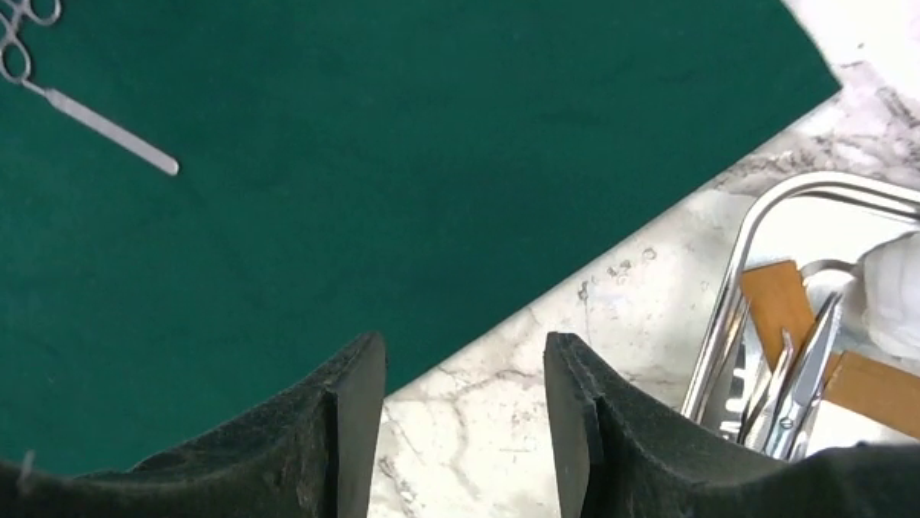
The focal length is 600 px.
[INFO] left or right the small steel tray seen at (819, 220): Right.
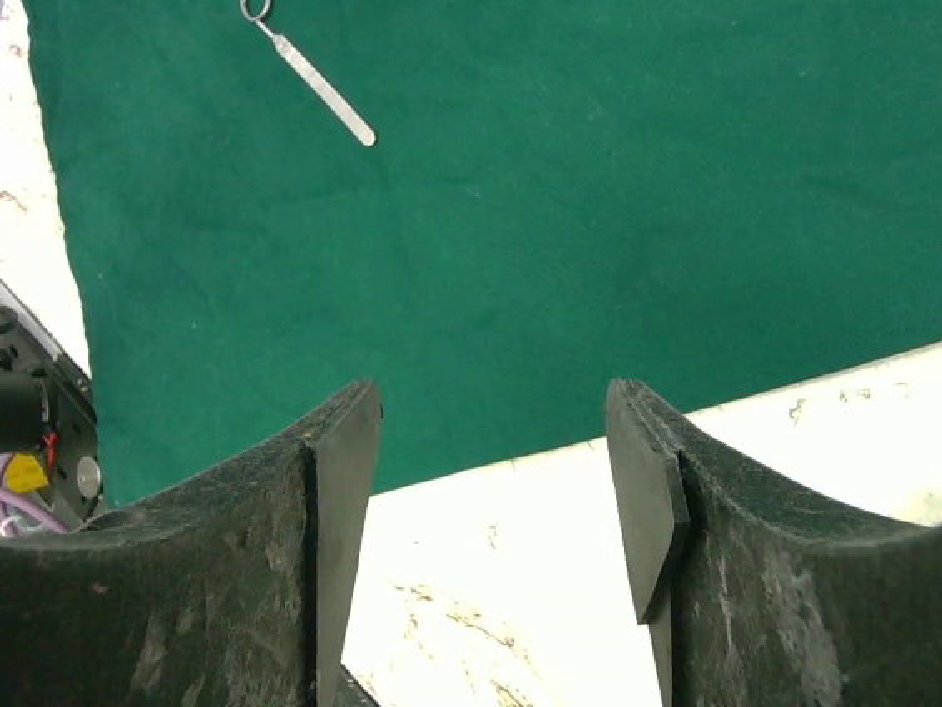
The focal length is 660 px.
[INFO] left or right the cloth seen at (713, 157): Right.
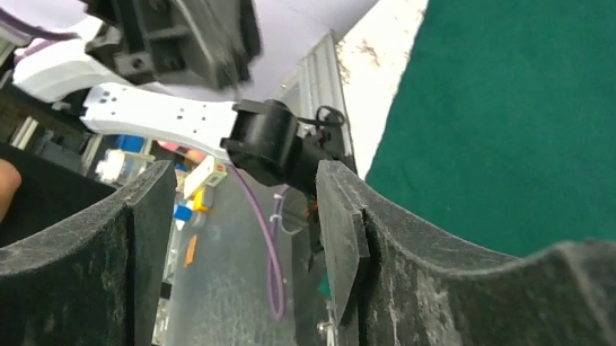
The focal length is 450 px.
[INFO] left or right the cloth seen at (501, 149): Right.
